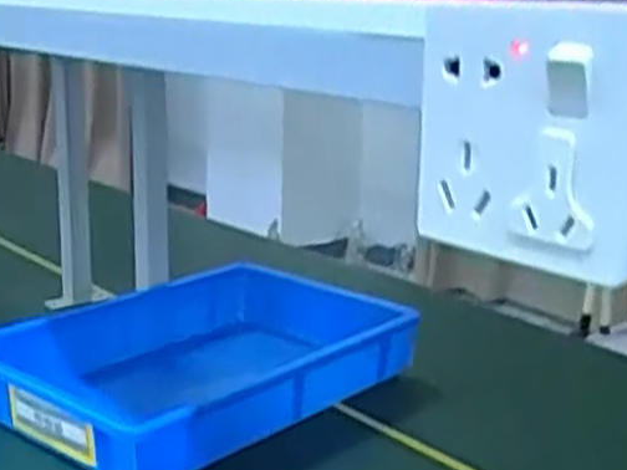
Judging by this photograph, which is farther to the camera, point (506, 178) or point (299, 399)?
point (299, 399)

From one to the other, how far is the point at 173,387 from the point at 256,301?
160 millimetres

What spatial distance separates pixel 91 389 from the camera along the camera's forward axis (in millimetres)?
1100

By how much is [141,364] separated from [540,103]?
897mm

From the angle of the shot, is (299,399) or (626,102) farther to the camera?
(299,399)

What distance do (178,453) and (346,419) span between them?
0.202 m

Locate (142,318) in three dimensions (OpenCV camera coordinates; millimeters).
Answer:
(-201, 99, 1155)

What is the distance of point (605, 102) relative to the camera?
12.03 inches

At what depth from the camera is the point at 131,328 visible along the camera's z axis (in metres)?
1.131

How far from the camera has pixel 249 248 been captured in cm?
223.1

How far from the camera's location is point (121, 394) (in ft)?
3.706

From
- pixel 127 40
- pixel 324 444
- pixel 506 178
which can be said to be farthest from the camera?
pixel 324 444

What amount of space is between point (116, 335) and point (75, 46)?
59.2 cm

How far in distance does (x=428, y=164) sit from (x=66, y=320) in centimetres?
79.0

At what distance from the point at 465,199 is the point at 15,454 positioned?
2.349ft

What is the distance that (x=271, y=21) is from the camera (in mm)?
496

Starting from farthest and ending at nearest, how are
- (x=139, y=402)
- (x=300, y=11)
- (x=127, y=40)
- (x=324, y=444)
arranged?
(x=139, y=402) → (x=324, y=444) → (x=127, y=40) → (x=300, y=11)

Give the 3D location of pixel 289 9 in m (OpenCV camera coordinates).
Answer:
(-0.012, -0.112, 0.492)

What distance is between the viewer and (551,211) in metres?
0.321

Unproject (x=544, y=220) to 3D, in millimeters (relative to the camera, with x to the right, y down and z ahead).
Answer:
(75, -5, 324)

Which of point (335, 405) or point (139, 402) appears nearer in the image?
point (335, 405)

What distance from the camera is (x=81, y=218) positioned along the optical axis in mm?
2065
